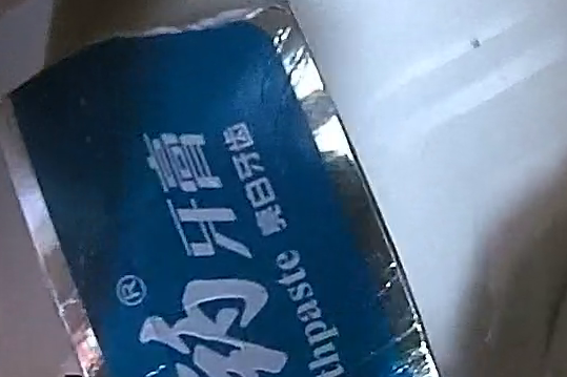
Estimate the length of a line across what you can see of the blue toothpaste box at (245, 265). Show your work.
Real span ≈ 4.8 cm
Edges: (71, 334), (377, 214)
Span in the image = √((377 - 71)² + (334 - 214)²) = 329 px
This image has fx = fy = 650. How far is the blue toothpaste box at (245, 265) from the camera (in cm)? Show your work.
Depth = focal length · real span / span in the image = 650 · 4.8 / 329 = 9.5 cm
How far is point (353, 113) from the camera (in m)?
0.121
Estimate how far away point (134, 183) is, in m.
0.090
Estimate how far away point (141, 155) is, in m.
0.090
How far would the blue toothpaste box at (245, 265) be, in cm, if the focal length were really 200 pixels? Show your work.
Depth = focal length · real span / span in the image = 200 · 4.8 / 329 = 2.9 cm
